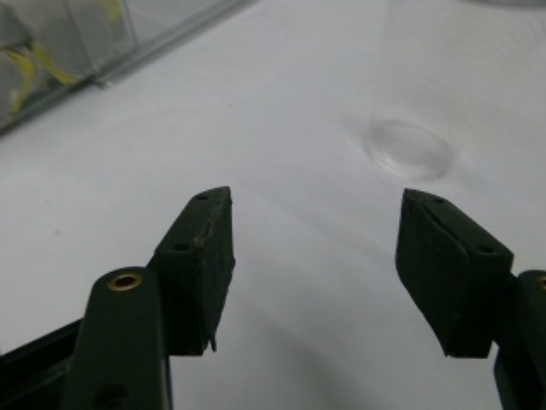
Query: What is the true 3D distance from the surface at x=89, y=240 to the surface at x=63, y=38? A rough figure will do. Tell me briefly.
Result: Roughly 11 cm in a straight line.
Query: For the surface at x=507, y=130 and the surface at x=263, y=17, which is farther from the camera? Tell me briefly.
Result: That's the surface at x=263, y=17.
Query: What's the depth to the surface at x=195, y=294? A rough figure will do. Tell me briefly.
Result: I'd say 7 cm.
